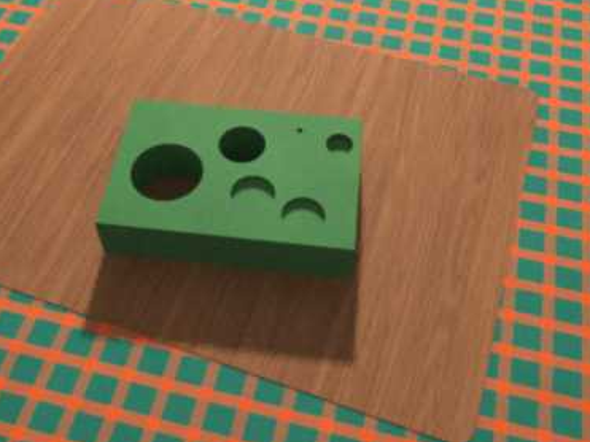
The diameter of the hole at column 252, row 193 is 0.031 m.
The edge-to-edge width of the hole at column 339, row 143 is 0.020 m.
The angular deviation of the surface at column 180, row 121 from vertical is 90°.
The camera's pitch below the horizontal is 56°.
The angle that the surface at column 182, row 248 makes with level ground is 90°.
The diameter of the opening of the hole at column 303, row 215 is 0.030 m.
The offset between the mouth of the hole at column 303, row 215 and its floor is 0.005 m.
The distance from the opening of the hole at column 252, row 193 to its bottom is 0.005 m.
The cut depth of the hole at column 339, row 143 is 0.007 m.
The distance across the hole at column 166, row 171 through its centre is 0.052 m.
